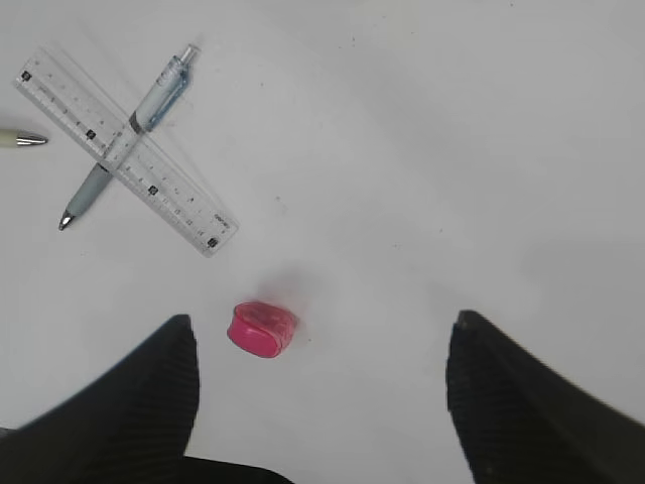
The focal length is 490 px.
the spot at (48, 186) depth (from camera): 33.5 cm
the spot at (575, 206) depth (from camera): 29.3 cm
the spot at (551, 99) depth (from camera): 28.5 cm
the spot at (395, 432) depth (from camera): 33.5 cm
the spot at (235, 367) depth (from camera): 34.2 cm
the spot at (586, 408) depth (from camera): 7.7 cm
